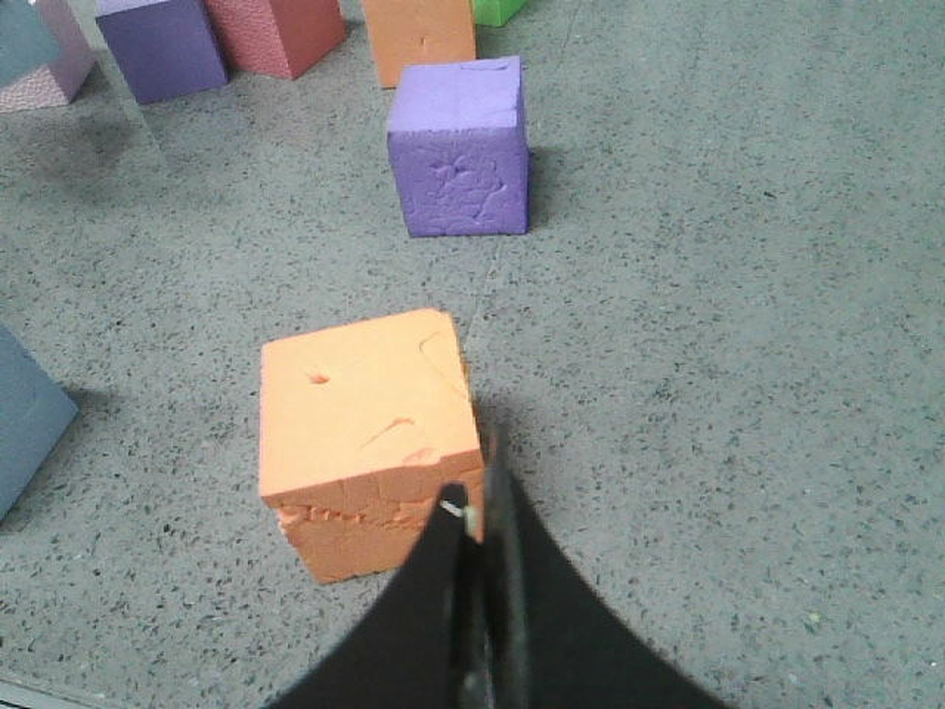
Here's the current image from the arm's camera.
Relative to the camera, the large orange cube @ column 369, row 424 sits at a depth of 0.214 meters.
